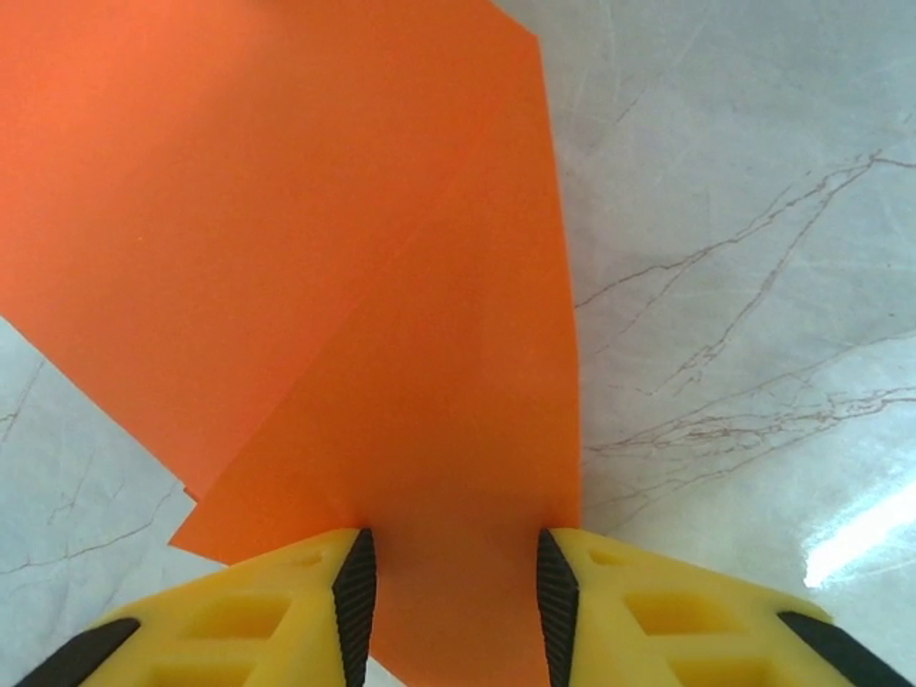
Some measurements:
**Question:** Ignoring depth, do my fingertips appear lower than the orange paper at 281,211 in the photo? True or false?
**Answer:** true

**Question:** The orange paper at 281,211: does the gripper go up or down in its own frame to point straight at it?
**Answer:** up

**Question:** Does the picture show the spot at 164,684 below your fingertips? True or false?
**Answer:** true

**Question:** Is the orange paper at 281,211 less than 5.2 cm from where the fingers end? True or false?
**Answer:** false

